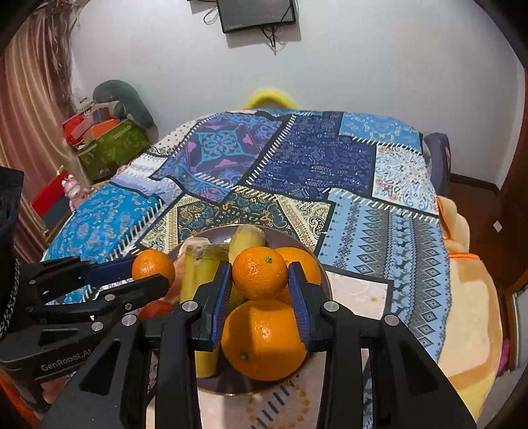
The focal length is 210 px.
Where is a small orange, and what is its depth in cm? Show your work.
Position in the image: (259, 268)
Edges: (259, 246), (259, 300)
Span in pixels = 300 - 246 = 54 px
Actual span ≈ 3.1 cm
Distance from the camera = focal length × actual span / span in pixels = 210 × 3.1 / 54 = 12.1 cm
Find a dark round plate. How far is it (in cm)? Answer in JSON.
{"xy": [228, 381], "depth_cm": 12.9}
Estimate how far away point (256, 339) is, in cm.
11.4
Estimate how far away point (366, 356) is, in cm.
13.5
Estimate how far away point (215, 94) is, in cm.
108.8
